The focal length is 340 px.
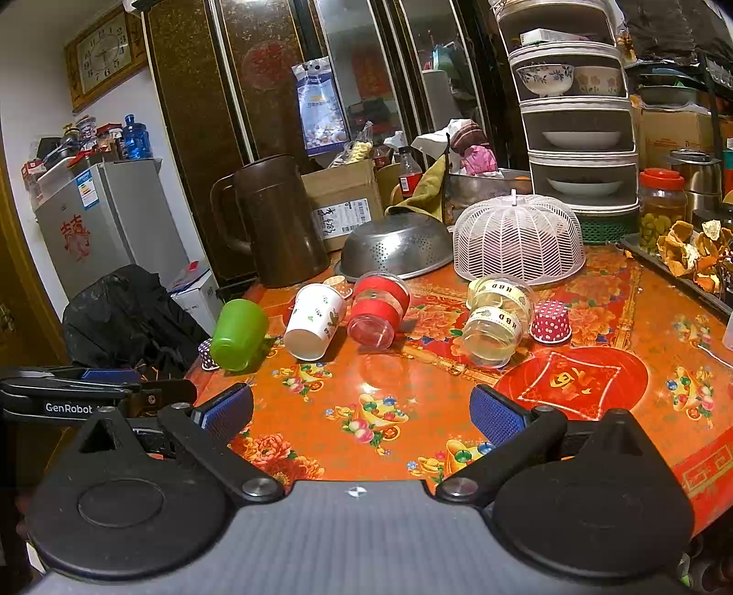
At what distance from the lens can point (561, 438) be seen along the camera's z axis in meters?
0.075

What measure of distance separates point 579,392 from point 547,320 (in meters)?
0.087

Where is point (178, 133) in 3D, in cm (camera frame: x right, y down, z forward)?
(-70.8, -66.7, 106.0)

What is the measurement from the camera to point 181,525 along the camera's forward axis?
0.041 meters

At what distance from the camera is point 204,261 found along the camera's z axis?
147.2cm

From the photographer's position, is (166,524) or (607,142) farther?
(607,142)

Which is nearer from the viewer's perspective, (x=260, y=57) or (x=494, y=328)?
(x=494, y=328)

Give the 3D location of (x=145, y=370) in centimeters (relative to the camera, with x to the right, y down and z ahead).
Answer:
(-68.3, 20.4, 91.0)

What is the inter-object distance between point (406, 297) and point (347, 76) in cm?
101.1

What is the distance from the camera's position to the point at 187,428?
74mm

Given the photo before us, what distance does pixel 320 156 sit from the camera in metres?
1.068

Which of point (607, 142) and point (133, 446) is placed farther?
point (607, 142)

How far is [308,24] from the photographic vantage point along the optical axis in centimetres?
91.6

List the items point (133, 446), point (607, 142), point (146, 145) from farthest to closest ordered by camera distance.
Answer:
point (146, 145)
point (607, 142)
point (133, 446)

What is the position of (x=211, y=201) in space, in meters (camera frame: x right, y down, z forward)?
(-0.301, -0.210, 0.615)

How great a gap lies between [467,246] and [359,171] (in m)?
0.363

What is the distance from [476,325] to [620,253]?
370mm

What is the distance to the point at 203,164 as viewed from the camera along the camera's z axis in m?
1.122

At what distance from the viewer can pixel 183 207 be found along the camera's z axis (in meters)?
1.670

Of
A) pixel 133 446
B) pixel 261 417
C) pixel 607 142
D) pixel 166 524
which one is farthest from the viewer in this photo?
pixel 607 142

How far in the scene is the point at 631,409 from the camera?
0.212m

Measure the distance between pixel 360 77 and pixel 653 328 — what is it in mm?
1170

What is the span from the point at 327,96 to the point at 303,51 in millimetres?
219
